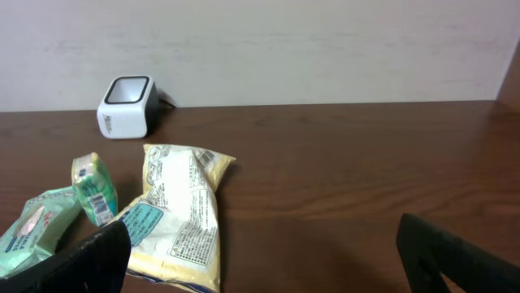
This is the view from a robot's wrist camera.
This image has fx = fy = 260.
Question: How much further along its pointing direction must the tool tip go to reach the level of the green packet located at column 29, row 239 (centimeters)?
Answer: 12.7

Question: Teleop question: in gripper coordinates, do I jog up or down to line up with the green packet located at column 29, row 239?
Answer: down

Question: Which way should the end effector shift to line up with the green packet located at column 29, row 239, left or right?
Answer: left

